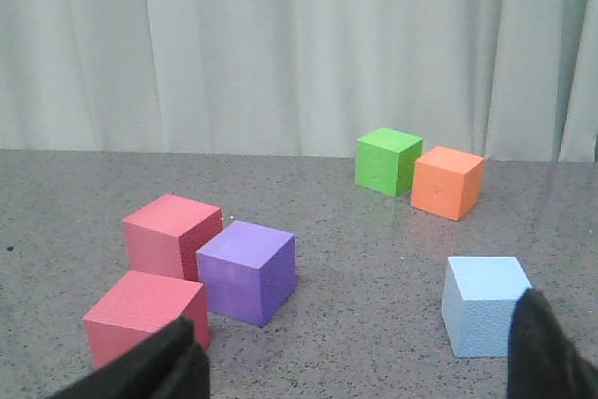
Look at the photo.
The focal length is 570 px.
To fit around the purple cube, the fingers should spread 0.09 m.
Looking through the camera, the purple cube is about 0.45 m away.
